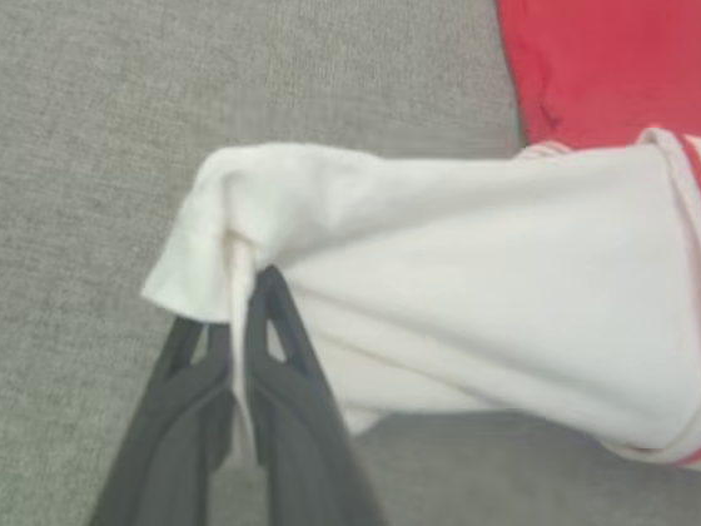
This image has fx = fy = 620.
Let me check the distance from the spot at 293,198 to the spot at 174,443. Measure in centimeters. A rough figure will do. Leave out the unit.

4

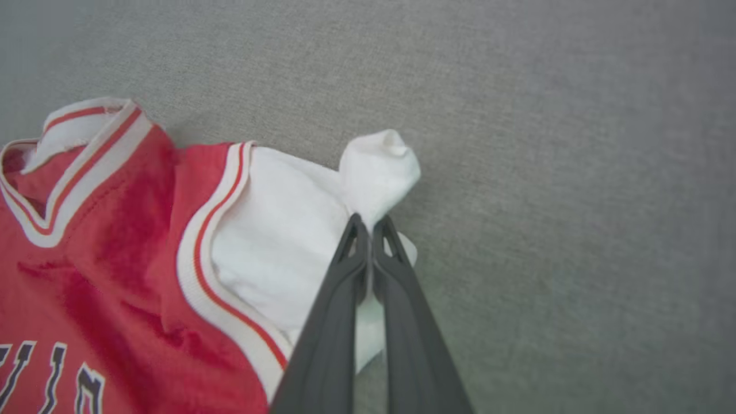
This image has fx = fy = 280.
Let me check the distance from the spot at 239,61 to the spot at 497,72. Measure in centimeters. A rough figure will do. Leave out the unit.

16

